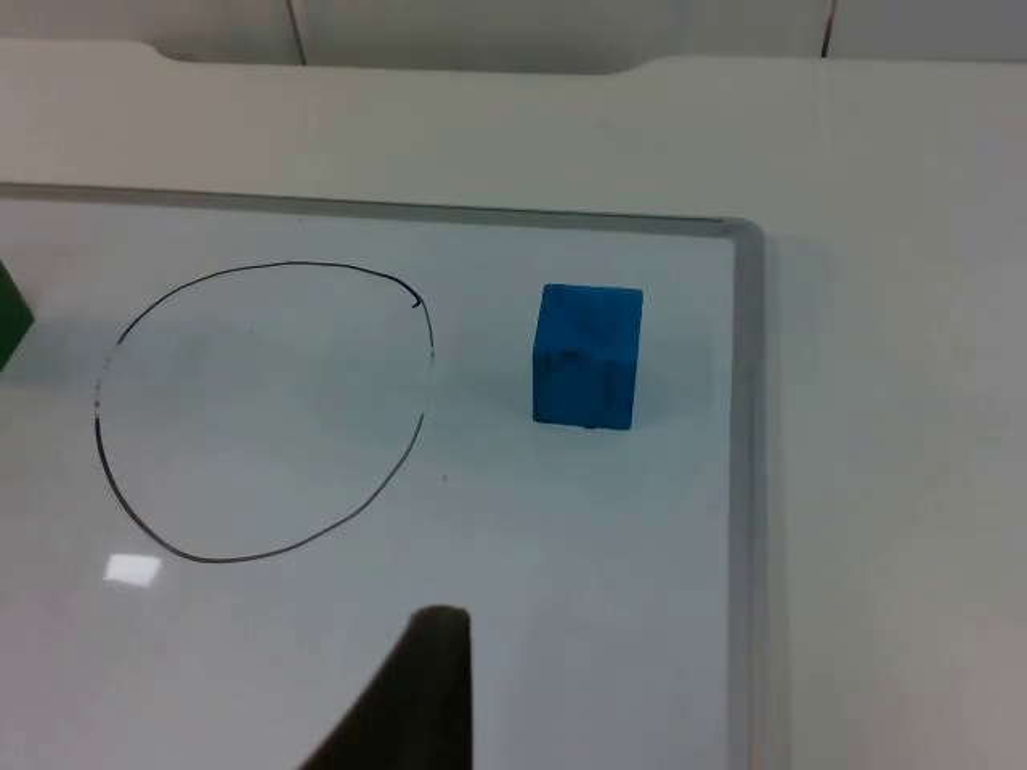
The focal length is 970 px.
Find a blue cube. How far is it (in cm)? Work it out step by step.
Position in the image: (589, 324)
Opposite edges: (579, 423), (591, 287)
Size in the image = √((591 - 579)² + (423 - 287)²) = 137 px
Actual size ≈ 6.6 cm
Depth = focal length · actual size / size in the image = 970 · 6.6 / 137 = 46.7 cm
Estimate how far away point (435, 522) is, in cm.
44.8
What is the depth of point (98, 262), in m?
0.59
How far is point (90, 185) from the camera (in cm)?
64.8
